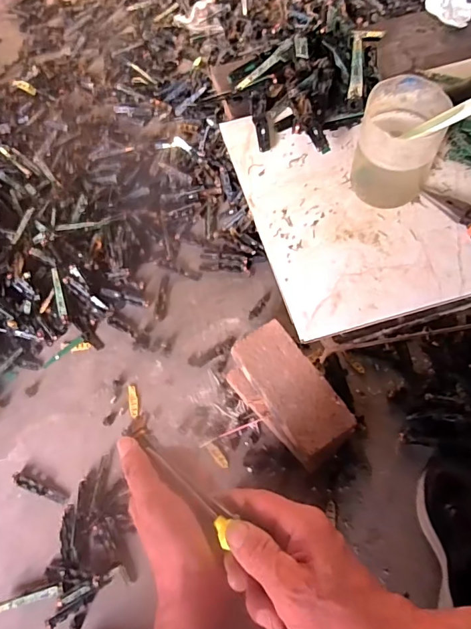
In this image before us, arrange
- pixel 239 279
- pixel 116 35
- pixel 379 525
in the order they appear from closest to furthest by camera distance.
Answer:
pixel 379 525 → pixel 239 279 → pixel 116 35

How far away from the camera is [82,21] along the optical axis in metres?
1.247

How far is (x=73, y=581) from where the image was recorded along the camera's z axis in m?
0.718

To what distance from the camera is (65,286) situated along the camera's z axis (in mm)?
890

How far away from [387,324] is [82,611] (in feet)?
2.098

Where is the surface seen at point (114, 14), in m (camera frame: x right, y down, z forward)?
(-0.356, -0.881, 1.248)

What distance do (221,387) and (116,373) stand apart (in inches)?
8.22

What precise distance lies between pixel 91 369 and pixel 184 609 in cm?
64.1

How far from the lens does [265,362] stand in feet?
2.515

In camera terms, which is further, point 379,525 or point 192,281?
point 192,281

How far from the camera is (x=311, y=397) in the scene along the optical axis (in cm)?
74.0

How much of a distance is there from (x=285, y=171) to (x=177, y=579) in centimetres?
39.6

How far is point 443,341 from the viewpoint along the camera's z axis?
849 millimetres

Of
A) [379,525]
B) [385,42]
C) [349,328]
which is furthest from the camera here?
[379,525]

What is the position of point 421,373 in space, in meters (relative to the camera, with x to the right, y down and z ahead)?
(0.332, 0.102, 0.828)

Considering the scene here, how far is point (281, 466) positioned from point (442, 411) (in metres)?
0.282

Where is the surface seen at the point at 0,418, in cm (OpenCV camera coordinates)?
(-43.9, 19.2, 84.1)

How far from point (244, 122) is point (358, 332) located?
28.1cm

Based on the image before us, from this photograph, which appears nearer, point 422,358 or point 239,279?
point 422,358

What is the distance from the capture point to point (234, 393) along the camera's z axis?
836mm

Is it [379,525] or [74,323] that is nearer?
[379,525]

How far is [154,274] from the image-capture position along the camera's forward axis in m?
0.944

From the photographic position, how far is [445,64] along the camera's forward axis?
565mm
